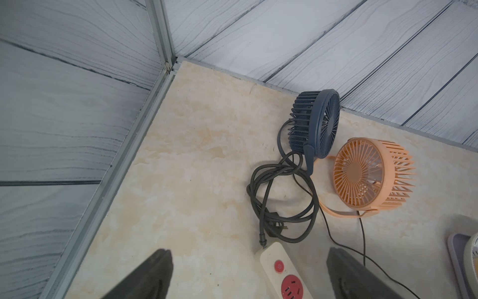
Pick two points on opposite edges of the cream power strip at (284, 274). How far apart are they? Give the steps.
True size ≈ 5.3 cm
Edges: (267, 284), (295, 269)
Size in the image = √((295 − 267)² + (284 − 269)²) = 32 px
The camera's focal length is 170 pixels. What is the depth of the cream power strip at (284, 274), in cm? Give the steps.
Distance = focal length × true size / size in the image = 170 × 5.3 / 32 = 28.2 cm
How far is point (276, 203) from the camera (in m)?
0.347
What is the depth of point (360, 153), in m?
0.309
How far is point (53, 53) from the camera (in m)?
0.215
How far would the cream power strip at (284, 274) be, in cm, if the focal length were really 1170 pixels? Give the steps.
Distance = focal length × true size / size in the image = 1170 × 5.3 / 32 = 193.8 cm
